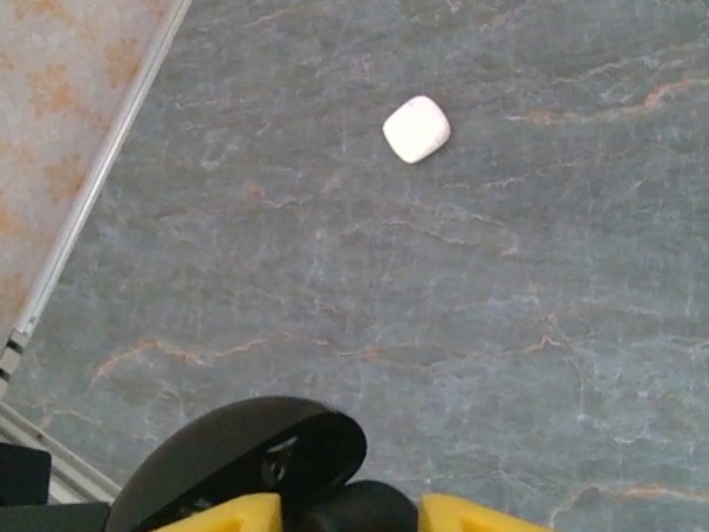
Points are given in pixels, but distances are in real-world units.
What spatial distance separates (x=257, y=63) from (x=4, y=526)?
1.744ft

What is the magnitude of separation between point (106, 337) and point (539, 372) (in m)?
0.377

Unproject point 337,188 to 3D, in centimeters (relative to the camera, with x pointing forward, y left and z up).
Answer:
(52.4, 1.4, 6.2)

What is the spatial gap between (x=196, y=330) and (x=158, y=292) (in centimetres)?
5.8

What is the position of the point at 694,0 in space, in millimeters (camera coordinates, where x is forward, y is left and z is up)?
(451, -236, 183)

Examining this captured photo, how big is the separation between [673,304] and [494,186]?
0.144 m

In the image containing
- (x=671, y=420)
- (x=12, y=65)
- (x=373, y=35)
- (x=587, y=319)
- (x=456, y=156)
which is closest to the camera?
(x=671, y=420)

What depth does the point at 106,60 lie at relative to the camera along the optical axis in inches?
27.35

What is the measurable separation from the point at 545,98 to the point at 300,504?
43.1 cm

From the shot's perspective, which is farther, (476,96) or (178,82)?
(178,82)

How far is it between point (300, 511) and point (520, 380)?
1.144 feet

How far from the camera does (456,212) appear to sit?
47.7 cm

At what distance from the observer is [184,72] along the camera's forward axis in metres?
0.629

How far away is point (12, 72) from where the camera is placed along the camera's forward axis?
0.614 meters

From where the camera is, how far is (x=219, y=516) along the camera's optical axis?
0.081 m

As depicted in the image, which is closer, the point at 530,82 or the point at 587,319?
the point at 587,319

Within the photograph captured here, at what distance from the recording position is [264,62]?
1.942 feet

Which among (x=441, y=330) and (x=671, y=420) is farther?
(x=441, y=330)

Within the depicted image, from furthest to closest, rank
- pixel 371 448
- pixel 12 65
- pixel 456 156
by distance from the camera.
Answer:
pixel 12 65
pixel 456 156
pixel 371 448

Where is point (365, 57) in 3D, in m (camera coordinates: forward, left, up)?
(0.548, -0.009, 0.175)

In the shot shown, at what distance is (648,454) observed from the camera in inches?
15.15

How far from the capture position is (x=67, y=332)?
598mm

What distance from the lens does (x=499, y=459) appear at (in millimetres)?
418
